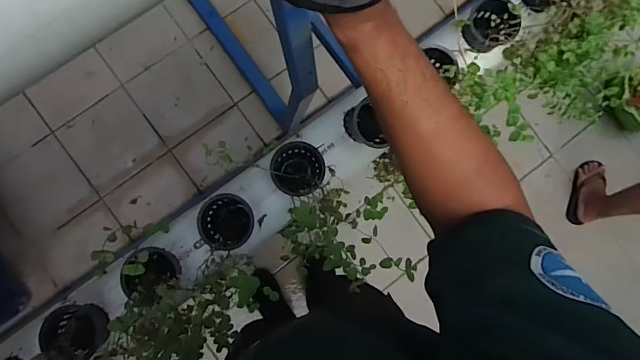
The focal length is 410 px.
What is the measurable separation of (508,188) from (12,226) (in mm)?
1553

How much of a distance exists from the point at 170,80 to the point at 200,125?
194 millimetres

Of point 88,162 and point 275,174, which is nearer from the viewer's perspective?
point 275,174

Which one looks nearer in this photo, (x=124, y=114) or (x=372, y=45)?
(x=372, y=45)

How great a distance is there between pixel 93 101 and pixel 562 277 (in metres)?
1.519

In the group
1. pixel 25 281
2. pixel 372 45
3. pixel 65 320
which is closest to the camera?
pixel 372 45

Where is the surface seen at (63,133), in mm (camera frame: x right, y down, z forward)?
(-905, -164, 1371)

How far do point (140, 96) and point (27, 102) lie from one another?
34.8 centimetres

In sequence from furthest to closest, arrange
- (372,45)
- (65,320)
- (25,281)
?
(25,281), (65,320), (372,45)

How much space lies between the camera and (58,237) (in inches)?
55.00

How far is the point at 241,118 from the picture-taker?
58.59 inches

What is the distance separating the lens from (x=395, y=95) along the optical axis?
1.077 ft

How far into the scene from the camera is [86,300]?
0.566m

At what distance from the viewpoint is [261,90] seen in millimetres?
1494

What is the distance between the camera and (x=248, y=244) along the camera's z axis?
1.999ft

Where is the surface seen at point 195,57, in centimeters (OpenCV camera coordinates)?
(-45.9, -44.8, 144.8)

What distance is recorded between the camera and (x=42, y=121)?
131.7 centimetres

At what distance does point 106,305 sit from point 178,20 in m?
1.119

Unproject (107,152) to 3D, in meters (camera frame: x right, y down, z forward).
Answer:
(-0.766, -0.099, 1.415)

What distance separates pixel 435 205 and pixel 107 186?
135.6 centimetres

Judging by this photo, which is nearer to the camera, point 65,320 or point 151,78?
point 65,320

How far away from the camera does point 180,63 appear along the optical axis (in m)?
1.438

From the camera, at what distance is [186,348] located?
0.585 m
